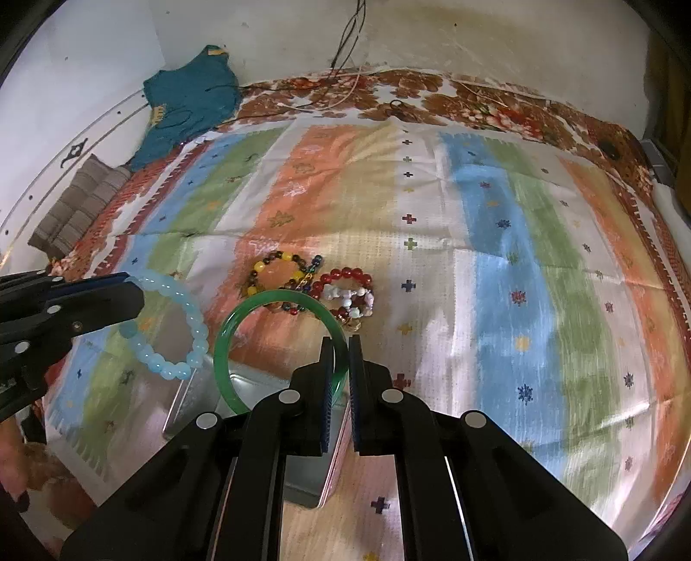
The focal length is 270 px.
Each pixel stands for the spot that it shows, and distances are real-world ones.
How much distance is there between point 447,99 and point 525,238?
1.840 ft

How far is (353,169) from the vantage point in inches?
17.23

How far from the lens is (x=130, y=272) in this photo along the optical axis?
0.352 metres

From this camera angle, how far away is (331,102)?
64.3 cm

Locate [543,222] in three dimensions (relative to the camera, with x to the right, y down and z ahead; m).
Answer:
(0.326, -0.098, 0.338)

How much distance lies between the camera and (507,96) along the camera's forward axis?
56.8cm

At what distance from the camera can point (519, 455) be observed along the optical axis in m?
0.047

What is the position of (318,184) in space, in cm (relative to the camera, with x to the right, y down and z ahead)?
(-4.3, -16.4, 42.1)

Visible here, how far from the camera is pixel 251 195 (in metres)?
0.422

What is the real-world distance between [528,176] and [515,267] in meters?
0.278

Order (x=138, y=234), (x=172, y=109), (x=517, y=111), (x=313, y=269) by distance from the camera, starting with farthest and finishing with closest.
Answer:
(x=172, y=109), (x=517, y=111), (x=138, y=234), (x=313, y=269)

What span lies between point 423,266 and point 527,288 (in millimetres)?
139

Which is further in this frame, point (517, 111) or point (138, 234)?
point (517, 111)

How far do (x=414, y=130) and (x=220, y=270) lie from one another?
1.634 ft

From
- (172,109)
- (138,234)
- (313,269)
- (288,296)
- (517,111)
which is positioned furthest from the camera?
(172,109)

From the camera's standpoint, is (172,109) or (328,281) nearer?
(328,281)

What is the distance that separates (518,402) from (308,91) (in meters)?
0.940

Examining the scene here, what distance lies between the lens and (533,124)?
0.527 metres

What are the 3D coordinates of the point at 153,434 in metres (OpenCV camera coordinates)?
(-0.209, 0.166, 0.198)

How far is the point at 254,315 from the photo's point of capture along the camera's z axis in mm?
294

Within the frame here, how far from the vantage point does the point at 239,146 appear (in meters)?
0.553

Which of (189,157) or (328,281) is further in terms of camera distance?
(189,157)
